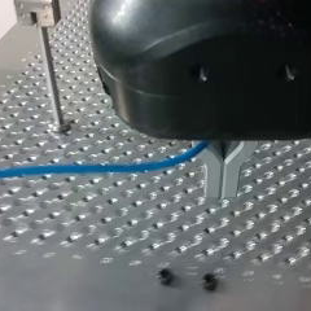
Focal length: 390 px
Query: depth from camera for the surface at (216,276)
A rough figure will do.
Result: Close to 269 millimeters.
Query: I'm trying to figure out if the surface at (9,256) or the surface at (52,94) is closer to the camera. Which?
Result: It's the surface at (9,256).
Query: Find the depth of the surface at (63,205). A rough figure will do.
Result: It's roughly 319 millimeters from the lens.
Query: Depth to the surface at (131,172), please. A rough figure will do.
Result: 345 millimeters, roughly.
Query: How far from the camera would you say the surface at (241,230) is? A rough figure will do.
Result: Its depth is about 300 millimeters.
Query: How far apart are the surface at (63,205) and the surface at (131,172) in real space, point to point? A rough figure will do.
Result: The distance is about 62 millimeters.
